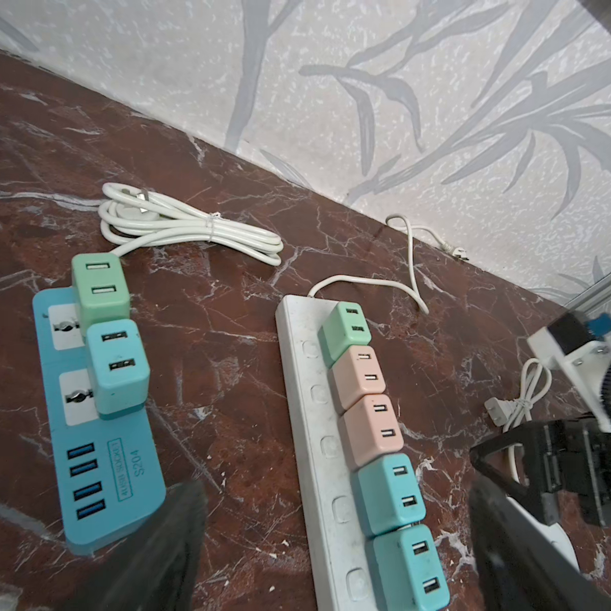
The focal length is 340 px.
1. Reading the image from its left edge, does the blue power strip located at column 106, row 461 come later than the teal adapter located at column 388, row 497?
no
2. If the gripper were lined up over the blue power strip located at column 106, row 461 but meant to reach the teal adapter located at column 388, row 497, which way should it shift in the image, left or right?
right
3. Which half, top or bottom, does the plug located at column 116, row 353 occupy after the frame is given a three-quarter turn anticlockwise?
top
4. After mirroring the image top-to-bottom, on which side of the gripper, left or right, would the plug located at column 116, row 353 sit?
left
